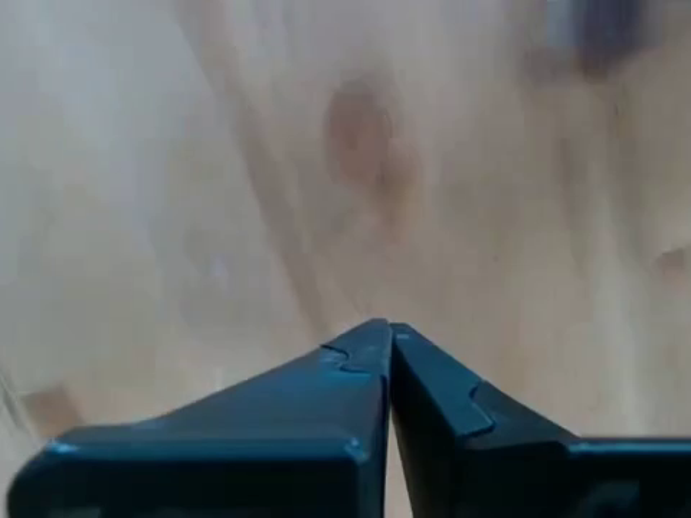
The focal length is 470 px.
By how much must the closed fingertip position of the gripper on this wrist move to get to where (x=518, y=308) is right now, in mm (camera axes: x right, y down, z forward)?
(37, -5, 22)

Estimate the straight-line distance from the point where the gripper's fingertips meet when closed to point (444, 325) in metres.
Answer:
0.027

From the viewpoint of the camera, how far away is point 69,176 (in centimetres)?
11.0

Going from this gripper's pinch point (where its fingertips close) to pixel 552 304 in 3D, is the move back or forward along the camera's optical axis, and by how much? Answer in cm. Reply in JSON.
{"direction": "forward", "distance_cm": 2.3}

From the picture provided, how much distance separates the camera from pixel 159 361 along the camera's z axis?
0.124 metres

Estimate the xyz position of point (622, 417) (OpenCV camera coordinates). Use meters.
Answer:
(0.086, 0.050, 0.145)

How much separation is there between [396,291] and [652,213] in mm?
74

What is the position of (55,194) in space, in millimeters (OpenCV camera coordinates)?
(-69, -15, 111)

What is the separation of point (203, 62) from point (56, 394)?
0.309ft

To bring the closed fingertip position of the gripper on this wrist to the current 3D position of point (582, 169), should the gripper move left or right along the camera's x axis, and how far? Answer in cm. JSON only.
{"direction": "right", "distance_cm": 5.1}

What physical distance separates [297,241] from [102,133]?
0.051 meters

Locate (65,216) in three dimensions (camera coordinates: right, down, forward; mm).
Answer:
(-67, -10, 112)

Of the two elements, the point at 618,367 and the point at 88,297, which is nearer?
the point at 88,297

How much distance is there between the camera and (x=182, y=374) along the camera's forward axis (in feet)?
0.413

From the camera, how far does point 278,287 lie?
0.122 m

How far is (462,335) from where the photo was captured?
0.132m

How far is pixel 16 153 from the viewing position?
4.24 inches

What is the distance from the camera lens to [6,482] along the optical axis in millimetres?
130

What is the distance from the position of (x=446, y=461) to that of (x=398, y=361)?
1.04 inches

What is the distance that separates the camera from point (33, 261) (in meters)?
0.114

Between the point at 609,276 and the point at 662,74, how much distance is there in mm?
54

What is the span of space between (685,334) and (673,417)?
0.095 ft

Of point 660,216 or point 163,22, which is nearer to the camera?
point 163,22

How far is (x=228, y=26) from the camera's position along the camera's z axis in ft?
0.344

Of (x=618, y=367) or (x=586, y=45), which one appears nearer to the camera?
(x=586, y=45)
